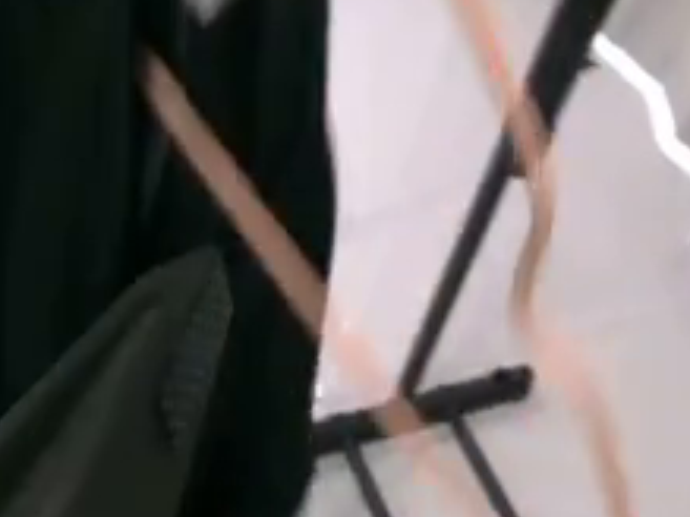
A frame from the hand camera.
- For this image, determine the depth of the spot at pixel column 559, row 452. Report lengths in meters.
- 1.273 meters
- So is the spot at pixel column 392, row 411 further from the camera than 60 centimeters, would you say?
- Yep
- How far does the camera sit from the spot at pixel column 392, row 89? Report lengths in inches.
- 63.7 inches
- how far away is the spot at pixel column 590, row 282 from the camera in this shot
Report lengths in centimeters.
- 145.8 centimeters
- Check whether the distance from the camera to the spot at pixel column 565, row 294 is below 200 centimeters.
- Yep
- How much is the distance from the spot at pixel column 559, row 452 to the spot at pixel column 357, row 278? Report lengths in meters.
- 0.351 meters
